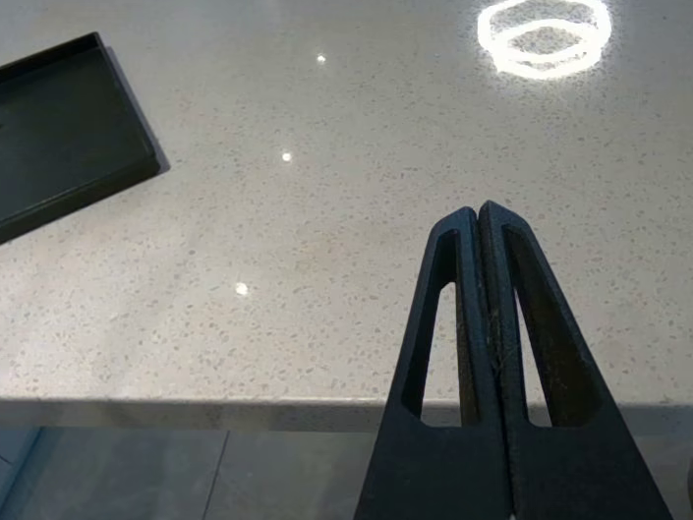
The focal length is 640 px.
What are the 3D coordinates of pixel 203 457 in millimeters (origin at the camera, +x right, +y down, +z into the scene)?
(-261, 371, 1238)

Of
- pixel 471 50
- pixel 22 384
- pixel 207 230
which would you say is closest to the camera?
pixel 22 384

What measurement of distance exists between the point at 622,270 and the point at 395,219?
0.473 feet

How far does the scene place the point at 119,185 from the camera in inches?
19.26

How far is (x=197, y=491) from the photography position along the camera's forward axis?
3.927 ft

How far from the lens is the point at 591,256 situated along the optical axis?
359mm

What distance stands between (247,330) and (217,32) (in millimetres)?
371

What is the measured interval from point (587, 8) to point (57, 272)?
1.537 ft

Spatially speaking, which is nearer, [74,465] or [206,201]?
[206,201]

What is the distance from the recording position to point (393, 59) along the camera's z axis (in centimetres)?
53.7

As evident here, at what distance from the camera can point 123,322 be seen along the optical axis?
0.403 meters

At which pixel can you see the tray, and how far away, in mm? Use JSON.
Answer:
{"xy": [41, 133], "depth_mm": 564}

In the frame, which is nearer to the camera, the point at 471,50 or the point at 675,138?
the point at 675,138

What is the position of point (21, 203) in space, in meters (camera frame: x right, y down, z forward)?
(-0.239, -0.042, 0.505)

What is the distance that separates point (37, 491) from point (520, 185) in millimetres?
1200

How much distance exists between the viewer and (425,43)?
21.42 inches

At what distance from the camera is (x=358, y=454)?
1.173 m

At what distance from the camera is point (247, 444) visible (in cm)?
123.7
